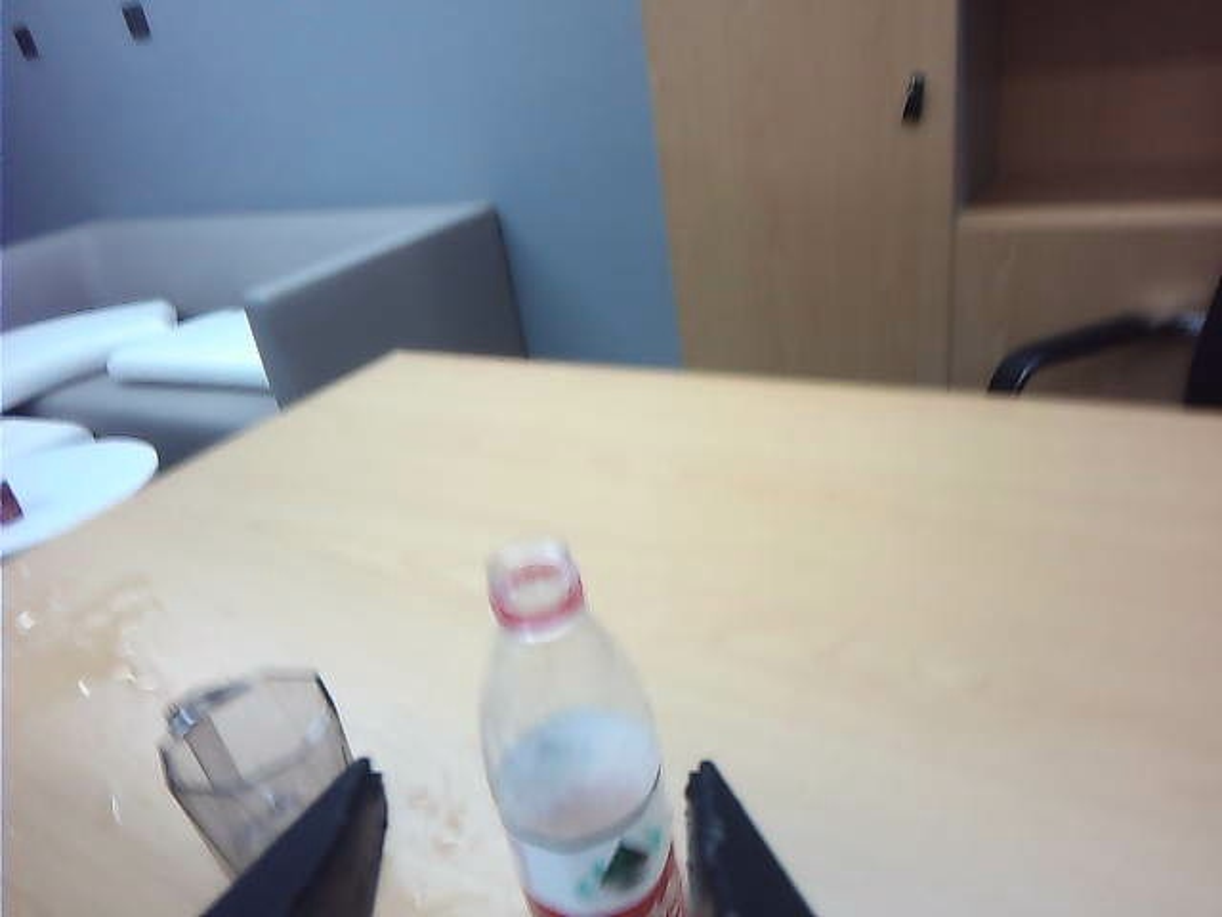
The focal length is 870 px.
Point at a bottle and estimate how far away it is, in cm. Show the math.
Position in the image: (569, 744)
Endpoints: (483, 752), (652, 721)
Apparent size = sqrt((652 - 483)**2 + (752 - 721)**2) = 172 px
Physical size ~ 6.0 cm
Distance from the camera = focal length * physical size / apparent size = 870 * 6.0 / 172 = 30.3 cm
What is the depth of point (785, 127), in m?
1.43
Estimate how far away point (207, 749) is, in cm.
43.8
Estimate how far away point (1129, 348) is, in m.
1.43
